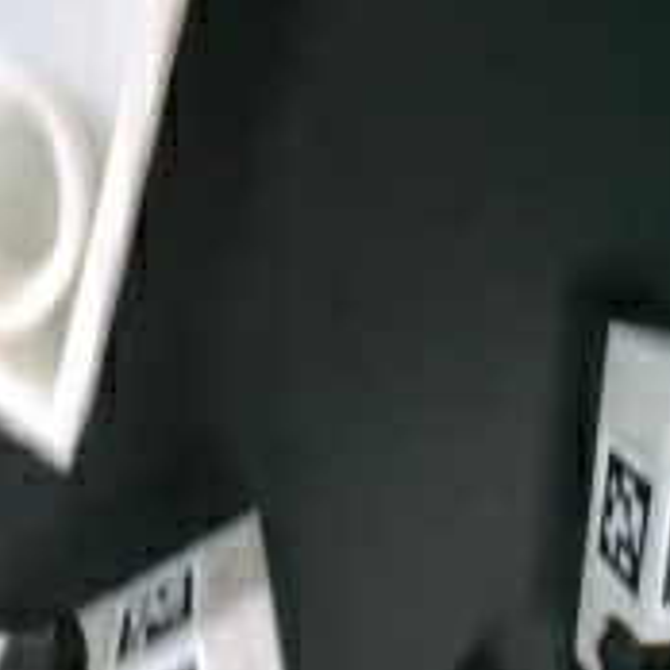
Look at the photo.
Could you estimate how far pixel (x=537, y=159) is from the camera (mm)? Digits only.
190
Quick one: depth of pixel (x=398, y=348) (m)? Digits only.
0.186
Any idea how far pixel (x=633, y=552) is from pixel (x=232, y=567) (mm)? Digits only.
119
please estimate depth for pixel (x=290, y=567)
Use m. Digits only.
0.185
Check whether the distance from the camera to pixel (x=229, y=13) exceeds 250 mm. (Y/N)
N
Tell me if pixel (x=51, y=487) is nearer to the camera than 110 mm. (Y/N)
N
